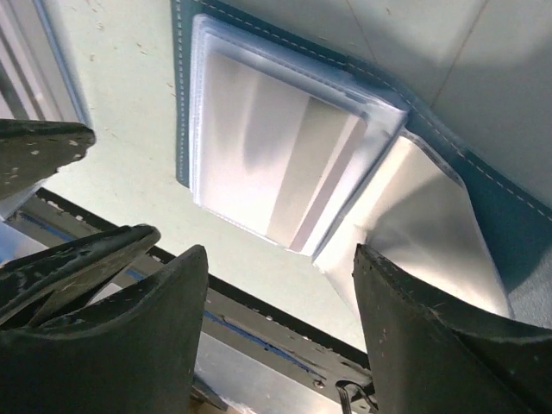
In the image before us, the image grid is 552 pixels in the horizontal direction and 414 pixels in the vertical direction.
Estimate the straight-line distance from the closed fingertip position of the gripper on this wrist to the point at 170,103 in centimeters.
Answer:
8.0

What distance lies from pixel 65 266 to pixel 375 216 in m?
0.098

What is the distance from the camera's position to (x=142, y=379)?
7.3 cm

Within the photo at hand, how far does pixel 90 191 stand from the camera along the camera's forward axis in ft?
0.881

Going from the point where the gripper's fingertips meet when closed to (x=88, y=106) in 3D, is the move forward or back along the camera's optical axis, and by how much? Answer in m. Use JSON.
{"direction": "forward", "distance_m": 0.040}

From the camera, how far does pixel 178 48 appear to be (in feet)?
0.449

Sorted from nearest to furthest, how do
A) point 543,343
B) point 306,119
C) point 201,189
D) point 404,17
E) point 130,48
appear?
point 543,343, point 404,17, point 306,119, point 130,48, point 201,189

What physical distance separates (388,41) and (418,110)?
23 millimetres

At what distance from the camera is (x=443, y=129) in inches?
4.48

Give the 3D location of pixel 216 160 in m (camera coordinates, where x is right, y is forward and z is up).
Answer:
(-0.024, 0.153, 0.019)

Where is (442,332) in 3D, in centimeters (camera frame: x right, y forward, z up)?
(3.0, 6.6, -2.3)

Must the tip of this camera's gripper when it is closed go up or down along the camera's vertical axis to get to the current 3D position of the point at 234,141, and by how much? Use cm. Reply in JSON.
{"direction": "up", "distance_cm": 4.2}

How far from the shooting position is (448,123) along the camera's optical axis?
0.369ft

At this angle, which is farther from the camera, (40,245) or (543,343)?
(40,245)

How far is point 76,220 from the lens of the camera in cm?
31.8

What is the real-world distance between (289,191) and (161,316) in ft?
0.245

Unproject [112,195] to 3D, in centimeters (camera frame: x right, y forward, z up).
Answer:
(-11.2, 25.4, 0.8)

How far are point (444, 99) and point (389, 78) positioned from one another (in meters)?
0.017

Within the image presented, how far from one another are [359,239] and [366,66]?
2.59 inches

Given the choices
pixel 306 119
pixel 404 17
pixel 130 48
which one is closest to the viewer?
pixel 404 17

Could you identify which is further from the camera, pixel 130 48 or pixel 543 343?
pixel 130 48

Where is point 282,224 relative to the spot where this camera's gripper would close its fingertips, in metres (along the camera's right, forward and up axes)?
(0.001, 0.015, 0.010)

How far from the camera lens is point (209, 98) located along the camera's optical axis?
0.423ft

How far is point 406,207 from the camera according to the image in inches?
4.83

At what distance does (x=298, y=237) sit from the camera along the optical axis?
0.166 m

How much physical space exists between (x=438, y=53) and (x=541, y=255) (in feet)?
0.244

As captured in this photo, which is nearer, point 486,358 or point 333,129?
point 486,358
